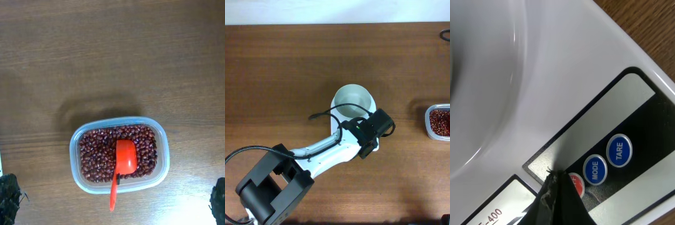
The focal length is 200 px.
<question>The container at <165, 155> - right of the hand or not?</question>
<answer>yes</answer>
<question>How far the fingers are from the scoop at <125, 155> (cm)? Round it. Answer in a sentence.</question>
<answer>That's about 24 cm.</answer>
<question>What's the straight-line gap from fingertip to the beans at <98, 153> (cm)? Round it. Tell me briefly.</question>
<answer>My estimate: 26 cm.</answer>
